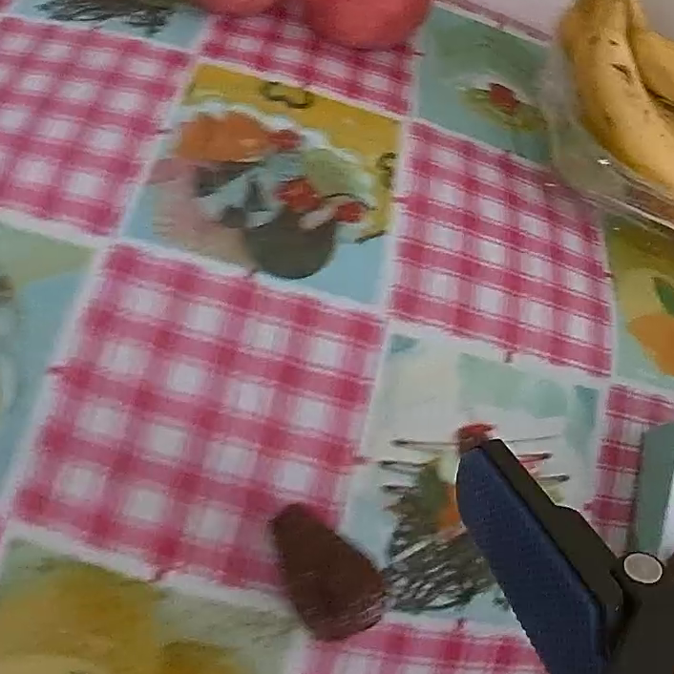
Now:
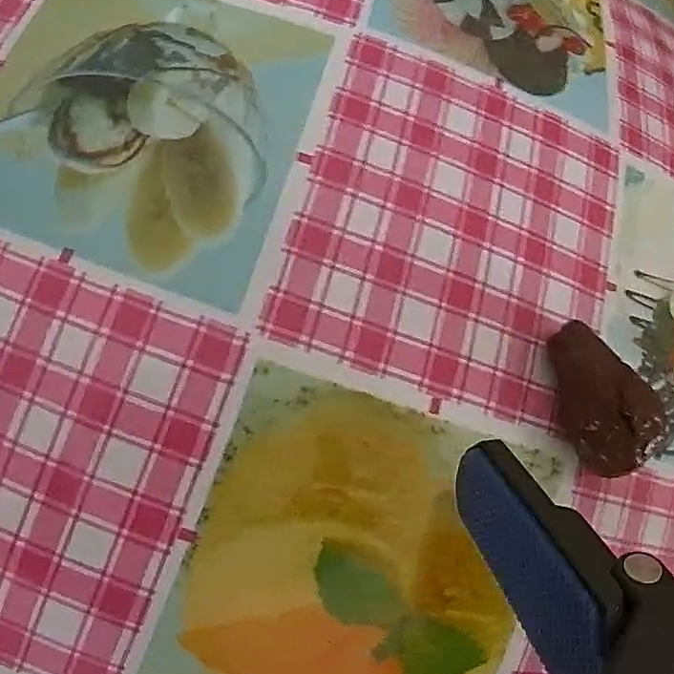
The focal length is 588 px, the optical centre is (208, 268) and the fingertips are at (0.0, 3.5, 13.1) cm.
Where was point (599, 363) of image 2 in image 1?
[309, 544]
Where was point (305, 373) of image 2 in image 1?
[48, 548]
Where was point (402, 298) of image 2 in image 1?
[134, 487]
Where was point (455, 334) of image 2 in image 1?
[182, 517]
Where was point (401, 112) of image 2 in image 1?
[146, 318]
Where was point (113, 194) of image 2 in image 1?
out of view
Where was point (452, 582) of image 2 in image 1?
out of view
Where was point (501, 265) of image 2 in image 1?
[233, 453]
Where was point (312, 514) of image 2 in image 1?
[59, 651]
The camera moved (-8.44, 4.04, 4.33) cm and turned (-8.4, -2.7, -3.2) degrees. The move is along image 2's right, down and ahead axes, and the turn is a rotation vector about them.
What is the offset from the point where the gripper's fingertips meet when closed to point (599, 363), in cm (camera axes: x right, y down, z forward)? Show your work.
In image 1: (309, 544)
Lens distortion: too large to triangulate
Depth ~ 15.2 cm
Right of the camera ~ 12.2 cm
Down from the camera ~ 3.0 cm
Offset = (right, down, depth) - fingertips = (12.2, 3.0, 15.2) - (0.0, 3.5, 13.1) = (12.2, -0.5, 2.1) cm
Would the fingertips close on that exact spot? no
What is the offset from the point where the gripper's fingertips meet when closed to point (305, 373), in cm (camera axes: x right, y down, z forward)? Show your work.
In image 1: (48, 548)
Lens distortion: too large to triangulate
Depth ~ 17.0 cm
Right of the camera = (x - centre x) * depth / focal length = (305 - 208) * 17.0 / 588 = 2.8 cm
Down from the camera = (y - centre y) * depth / focal length = (373 - 268) * 17.0 / 588 = 3.0 cm
Offset = (right, down, depth) - fingertips = (2.8, 3.0, 17.0) - (0.0, 3.5, 13.1) = (2.8, -0.5, 3.9) cm
Would the fingertips close on that exact spot? no
